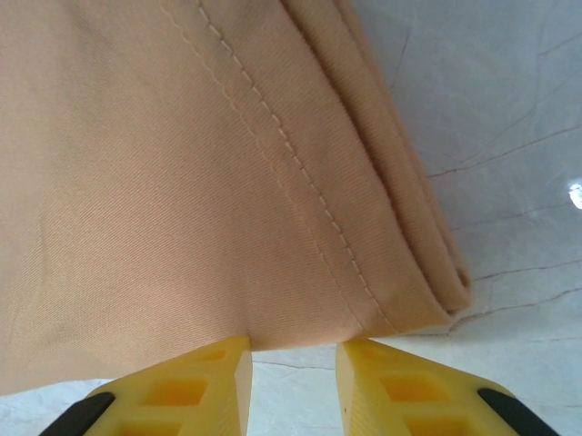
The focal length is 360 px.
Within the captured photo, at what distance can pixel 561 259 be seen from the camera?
6.9 cm

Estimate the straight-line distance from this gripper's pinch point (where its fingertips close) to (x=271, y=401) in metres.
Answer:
0.049

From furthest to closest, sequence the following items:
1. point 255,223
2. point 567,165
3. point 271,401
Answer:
1. point 271,401
2. point 255,223
3. point 567,165

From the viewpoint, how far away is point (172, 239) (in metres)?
0.093

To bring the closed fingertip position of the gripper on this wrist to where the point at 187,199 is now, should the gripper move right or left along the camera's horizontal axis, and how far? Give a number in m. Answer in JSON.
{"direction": "left", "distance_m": 0.025}

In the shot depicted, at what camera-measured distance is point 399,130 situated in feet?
0.211

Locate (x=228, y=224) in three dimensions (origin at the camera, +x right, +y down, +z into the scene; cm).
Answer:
(-1.4, 0.1, 8.4)

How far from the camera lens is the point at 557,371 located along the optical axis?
0.084 metres

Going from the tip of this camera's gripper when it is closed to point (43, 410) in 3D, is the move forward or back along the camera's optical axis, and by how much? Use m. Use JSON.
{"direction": "forward", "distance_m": 0.117}

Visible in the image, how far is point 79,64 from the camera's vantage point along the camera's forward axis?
0.254 ft

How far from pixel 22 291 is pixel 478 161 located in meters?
0.154

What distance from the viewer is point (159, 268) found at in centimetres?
10.0

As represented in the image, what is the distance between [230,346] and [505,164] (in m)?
0.068

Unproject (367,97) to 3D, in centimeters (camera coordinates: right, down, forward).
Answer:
(1.4, -2.1, 6.2)

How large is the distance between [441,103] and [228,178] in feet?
0.144

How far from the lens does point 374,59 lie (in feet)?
0.198

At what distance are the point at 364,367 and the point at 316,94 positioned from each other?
0.175 ft

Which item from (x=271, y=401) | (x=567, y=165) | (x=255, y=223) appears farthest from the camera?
(x=271, y=401)

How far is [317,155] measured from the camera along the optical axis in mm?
68

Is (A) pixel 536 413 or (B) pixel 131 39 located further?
(A) pixel 536 413

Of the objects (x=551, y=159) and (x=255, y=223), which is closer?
(x=551, y=159)

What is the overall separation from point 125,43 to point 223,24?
0.93 inches

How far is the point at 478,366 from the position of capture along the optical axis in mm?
91

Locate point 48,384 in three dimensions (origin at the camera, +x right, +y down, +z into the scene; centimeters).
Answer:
(-12.1, 8.4, 18.0)

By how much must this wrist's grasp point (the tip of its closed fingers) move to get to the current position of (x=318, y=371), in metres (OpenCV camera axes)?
(0.009, 0.012, 0.019)

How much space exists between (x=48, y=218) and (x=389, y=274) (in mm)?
100

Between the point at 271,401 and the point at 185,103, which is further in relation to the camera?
the point at 271,401
